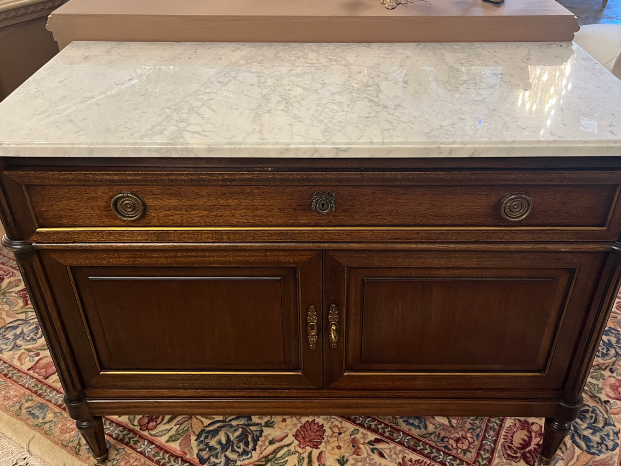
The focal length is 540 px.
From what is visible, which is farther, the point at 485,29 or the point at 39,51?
the point at 39,51

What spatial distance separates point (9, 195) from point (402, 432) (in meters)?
1.04

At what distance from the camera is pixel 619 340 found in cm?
160

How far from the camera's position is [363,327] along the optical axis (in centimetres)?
107

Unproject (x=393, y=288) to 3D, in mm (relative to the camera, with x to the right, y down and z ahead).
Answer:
(157, 106, 1020)

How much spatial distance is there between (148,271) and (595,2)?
4652 mm

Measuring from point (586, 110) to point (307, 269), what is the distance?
0.56 meters

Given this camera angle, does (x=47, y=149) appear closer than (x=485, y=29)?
Yes

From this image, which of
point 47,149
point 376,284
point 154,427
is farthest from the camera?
point 154,427

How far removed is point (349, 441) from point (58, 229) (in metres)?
0.86

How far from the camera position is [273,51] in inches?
45.5

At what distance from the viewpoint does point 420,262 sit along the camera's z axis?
973mm

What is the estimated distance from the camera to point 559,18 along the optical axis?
1.14 m

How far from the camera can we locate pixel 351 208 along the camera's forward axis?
3.00ft

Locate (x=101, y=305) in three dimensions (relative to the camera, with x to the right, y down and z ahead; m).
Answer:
(-0.40, 0.14, 1.06)

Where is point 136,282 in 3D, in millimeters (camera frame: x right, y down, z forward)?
(-326, 93, 1023)

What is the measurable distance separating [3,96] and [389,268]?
4.07 ft

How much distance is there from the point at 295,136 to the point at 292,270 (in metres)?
0.27

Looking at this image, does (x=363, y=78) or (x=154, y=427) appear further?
(x=154, y=427)

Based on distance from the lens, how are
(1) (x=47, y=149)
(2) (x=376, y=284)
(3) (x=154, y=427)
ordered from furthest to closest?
(3) (x=154, y=427), (2) (x=376, y=284), (1) (x=47, y=149)

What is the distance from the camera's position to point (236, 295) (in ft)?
3.41

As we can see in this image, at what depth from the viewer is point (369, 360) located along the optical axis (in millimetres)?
1122

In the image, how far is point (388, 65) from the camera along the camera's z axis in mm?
1083
